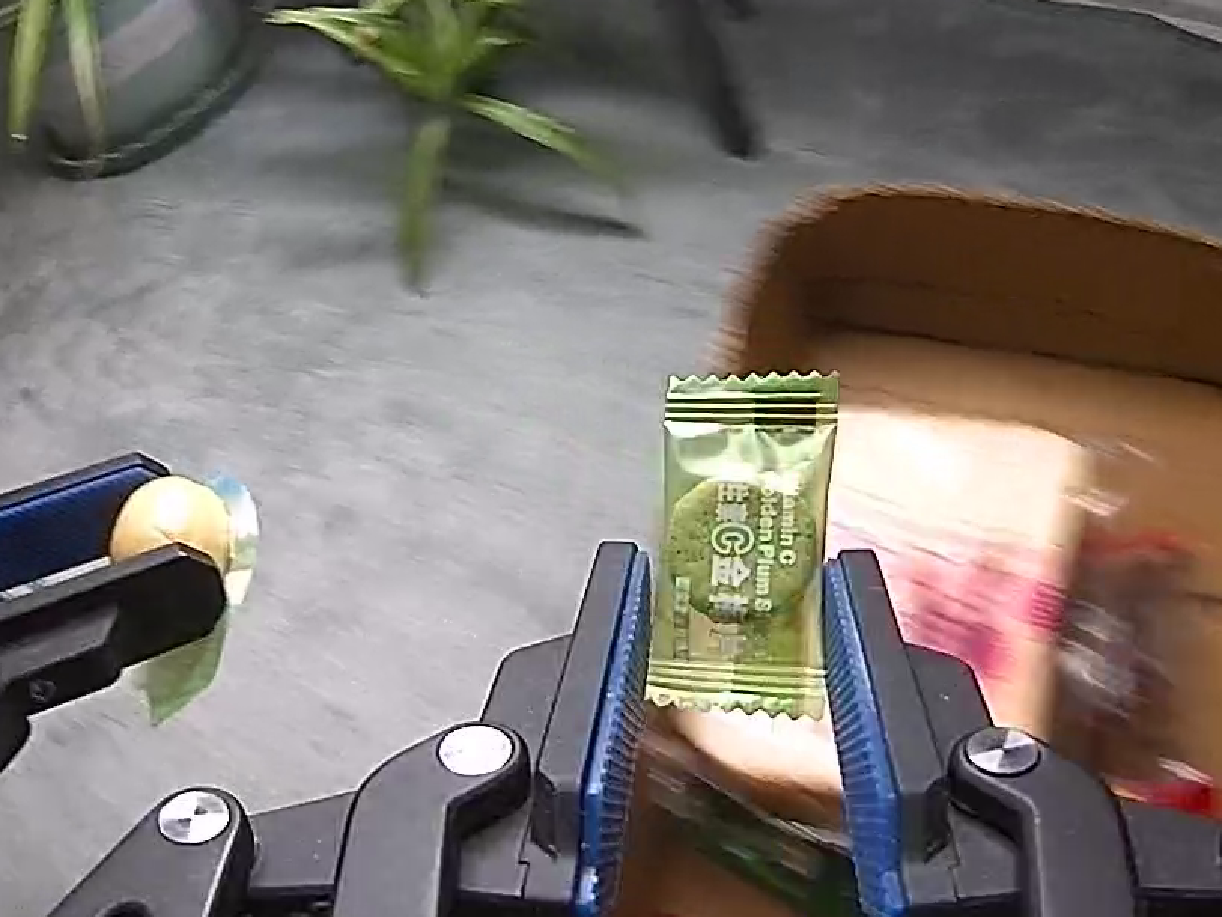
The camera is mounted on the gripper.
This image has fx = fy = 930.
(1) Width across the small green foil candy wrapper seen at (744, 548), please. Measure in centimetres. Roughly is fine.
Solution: About 2 centimetres.
